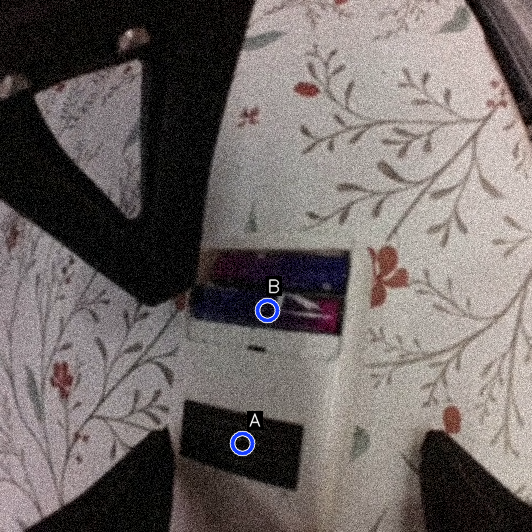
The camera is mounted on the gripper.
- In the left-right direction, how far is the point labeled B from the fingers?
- 0.8 cm left
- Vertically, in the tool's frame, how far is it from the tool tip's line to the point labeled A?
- 0.7 cm up
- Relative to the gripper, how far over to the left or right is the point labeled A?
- 1.4 cm left
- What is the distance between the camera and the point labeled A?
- 8.9 cm
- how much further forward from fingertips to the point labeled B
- 1.9 cm
